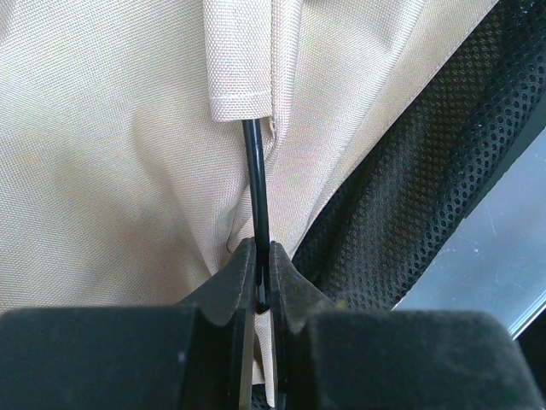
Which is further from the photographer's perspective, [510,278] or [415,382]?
[510,278]

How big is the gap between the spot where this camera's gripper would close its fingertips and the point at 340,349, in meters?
0.12

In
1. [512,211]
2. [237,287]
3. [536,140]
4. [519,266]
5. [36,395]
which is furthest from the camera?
[519,266]

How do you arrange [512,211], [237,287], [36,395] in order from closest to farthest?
[36,395], [237,287], [512,211]

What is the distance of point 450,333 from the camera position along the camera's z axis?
0.106 feet

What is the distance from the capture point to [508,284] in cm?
51.3

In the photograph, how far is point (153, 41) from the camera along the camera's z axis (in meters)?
0.15

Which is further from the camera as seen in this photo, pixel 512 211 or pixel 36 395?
pixel 512 211

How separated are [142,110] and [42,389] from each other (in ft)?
0.51

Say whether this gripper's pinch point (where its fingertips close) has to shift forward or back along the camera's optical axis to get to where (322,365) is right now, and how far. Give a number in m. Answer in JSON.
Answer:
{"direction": "back", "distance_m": 0.114}

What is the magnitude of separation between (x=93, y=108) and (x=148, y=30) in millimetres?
47

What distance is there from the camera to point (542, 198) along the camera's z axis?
429 millimetres

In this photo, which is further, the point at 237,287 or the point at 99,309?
the point at 237,287

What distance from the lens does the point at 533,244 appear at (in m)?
0.48

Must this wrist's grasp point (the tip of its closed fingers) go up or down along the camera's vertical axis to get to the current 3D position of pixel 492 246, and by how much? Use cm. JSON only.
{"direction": "down", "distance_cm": 3.2}

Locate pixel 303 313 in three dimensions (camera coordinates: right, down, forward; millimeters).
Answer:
(8, 23, 73)

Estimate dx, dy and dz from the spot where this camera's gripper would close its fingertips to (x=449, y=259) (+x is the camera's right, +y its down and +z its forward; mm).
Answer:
(222, 44, 251)

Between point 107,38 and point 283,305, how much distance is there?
14.3 centimetres

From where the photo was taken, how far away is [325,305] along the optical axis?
8.0cm

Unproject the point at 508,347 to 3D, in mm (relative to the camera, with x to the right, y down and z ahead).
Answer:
(23, 13, 31)

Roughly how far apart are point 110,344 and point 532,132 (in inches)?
17.46

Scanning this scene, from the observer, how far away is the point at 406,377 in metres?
0.03

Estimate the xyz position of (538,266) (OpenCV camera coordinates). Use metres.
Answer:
(0.440, 0.093, 0.533)

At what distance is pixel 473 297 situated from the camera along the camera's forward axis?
0.48m

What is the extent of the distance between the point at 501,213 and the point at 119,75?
1.430 ft

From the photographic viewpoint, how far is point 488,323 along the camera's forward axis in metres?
0.03

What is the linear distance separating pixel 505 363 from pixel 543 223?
573 millimetres
